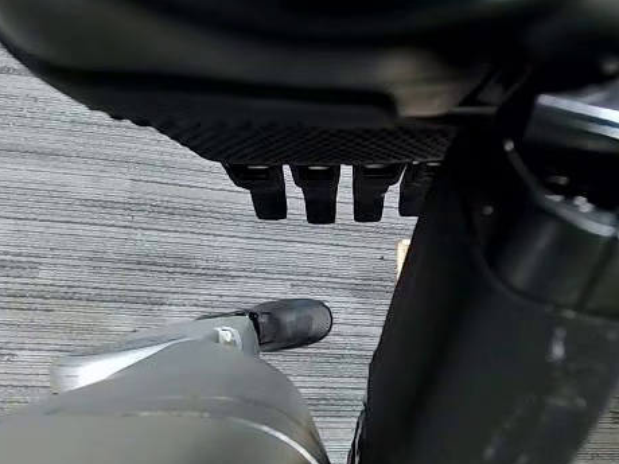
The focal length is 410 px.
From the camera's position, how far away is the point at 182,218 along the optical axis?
1.971ft

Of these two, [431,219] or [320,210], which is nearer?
[431,219]

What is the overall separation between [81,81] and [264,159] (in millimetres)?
38

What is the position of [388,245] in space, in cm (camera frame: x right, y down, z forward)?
(11.8, 2.1, 60.0)

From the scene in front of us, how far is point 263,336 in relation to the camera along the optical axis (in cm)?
54.3

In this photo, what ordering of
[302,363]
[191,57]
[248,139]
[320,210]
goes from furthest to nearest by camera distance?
[302,363]
[320,210]
[248,139]
[191,57]

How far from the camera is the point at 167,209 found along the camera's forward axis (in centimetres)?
60.3

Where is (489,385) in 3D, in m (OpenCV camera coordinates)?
(0.025, 0.021, 0.053)

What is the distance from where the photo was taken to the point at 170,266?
0.586 meters

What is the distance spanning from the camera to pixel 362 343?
0.567 m

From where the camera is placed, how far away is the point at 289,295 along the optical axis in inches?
22.81

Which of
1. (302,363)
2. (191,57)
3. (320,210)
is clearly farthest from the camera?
(302,363)

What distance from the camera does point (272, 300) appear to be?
22.74 inches

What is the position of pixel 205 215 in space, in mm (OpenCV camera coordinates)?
(-146, -21, 602)

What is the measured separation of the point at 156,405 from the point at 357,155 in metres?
0.077

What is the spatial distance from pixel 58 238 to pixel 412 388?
636 mm

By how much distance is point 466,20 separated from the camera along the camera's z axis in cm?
4.6

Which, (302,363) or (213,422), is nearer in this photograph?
(213,422)

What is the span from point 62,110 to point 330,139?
666 millimetres

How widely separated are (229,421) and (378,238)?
0.526 meters

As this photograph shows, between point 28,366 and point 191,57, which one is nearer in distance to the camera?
point 191,57

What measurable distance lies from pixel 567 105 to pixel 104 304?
0.619 meters

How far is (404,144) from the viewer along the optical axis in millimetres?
76
